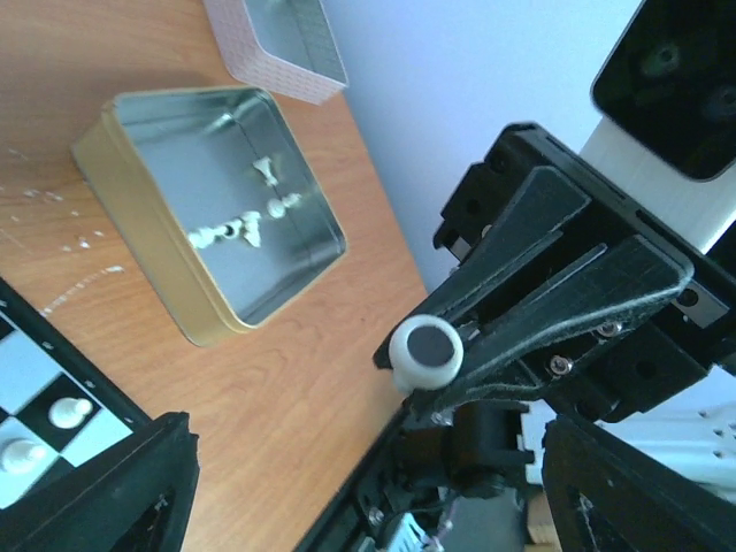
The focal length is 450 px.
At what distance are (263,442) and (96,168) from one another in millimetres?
241

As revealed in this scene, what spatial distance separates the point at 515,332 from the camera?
0.11m

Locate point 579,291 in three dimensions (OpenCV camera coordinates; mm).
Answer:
(54, 4, 113)

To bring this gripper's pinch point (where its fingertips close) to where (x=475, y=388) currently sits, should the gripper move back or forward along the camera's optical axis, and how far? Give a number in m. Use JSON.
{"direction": "forward", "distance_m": 0.023}

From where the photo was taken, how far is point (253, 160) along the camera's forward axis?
45.7 centimetres

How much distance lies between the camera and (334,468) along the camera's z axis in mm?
424

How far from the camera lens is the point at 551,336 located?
0.11 meters

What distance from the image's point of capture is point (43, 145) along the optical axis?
295 millimetres

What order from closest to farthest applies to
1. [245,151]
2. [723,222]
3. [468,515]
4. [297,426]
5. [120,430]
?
1. [723,222]
2. [120,430]
3. [297,426]
4. [245,151]
5. [468,515]

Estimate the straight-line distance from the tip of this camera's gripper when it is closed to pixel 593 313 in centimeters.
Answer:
6.4

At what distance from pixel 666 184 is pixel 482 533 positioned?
0.59 meters

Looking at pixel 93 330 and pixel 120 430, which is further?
pixel 93 330

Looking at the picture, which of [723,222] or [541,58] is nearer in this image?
[723,222]

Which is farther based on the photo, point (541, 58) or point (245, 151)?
point (541, 58)

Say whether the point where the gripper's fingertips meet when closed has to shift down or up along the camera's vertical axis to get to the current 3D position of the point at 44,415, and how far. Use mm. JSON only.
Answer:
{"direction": "down", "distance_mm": 39}

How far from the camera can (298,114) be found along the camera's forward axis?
561mm

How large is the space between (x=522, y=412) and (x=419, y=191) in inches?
16.53

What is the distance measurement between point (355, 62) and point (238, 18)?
316 mm

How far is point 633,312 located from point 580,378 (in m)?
0.04

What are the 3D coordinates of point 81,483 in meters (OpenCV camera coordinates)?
(-0.040, 0.029, 0.062)

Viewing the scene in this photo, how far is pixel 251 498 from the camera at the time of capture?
342 mm

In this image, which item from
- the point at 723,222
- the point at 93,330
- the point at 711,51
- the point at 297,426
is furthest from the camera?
the point at 297,426

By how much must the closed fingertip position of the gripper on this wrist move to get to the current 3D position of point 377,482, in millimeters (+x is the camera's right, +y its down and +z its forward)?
(12, 175, 363)

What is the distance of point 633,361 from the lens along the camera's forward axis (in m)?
0.14

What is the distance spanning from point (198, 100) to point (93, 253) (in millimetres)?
160

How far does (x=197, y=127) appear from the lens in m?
0.41

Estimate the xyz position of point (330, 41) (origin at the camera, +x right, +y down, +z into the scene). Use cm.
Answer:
(-4.5, -31.2, 59.3)
